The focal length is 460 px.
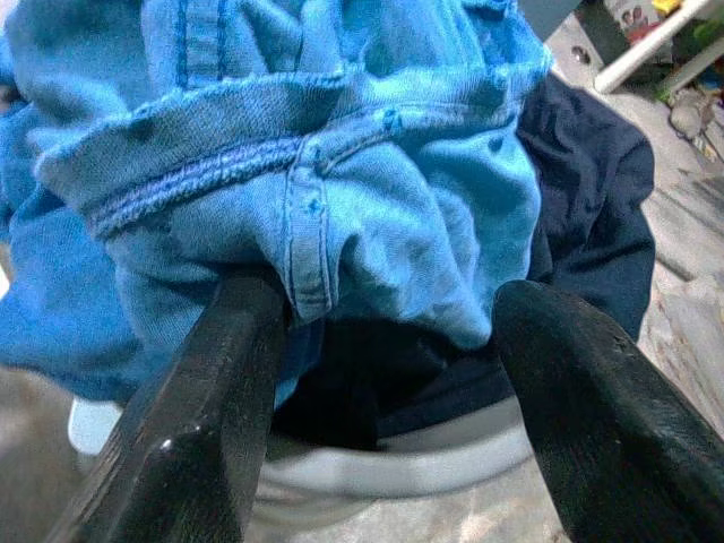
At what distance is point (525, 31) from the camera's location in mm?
167

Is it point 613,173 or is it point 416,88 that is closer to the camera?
point 416,88

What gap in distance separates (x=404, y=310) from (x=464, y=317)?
0.131 ft

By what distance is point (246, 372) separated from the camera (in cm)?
6.9

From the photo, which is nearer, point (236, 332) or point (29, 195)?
point (236, 332)

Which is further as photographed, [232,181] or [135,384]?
[135,384]

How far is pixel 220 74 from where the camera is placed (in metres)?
0.091

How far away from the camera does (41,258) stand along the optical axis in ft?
0.376

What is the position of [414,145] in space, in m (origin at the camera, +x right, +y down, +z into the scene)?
(0.013, -0.032, 0.118)

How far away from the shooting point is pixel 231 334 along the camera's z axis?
0.074m

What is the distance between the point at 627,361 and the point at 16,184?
0.150 m

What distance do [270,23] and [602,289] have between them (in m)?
0.228

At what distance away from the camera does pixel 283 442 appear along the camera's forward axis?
0.153 metres

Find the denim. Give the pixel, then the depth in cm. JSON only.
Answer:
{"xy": [341, 170], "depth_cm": 9.9}

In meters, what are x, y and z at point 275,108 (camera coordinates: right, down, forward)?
(-0.018, -0.033, 0.092)

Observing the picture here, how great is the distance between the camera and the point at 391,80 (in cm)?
11.3

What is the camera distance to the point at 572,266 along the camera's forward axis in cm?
26.5

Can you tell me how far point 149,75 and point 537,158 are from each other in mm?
235
